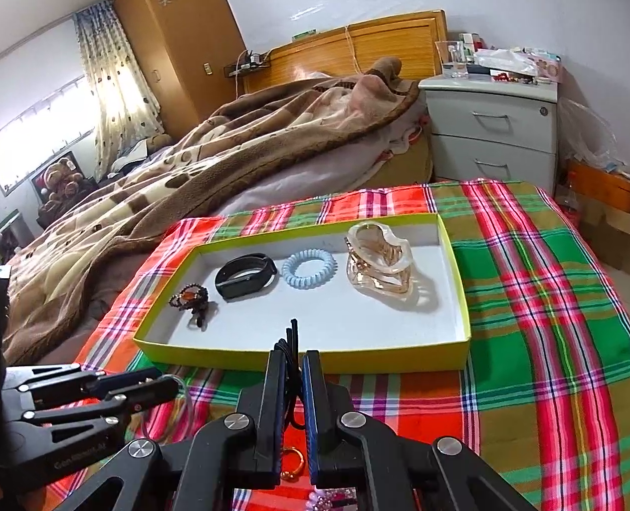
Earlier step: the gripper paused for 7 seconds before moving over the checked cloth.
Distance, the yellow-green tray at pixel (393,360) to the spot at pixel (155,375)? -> 17.0 centimetres.
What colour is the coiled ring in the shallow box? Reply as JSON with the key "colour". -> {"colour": "light blue"}
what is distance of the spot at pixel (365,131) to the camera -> 68.0 centimetres.
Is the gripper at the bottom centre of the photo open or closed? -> Nearly closed
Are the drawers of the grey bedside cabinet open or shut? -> Shut
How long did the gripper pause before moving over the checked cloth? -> 7 seconds
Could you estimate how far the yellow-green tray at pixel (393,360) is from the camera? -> 18.2 centimetres.
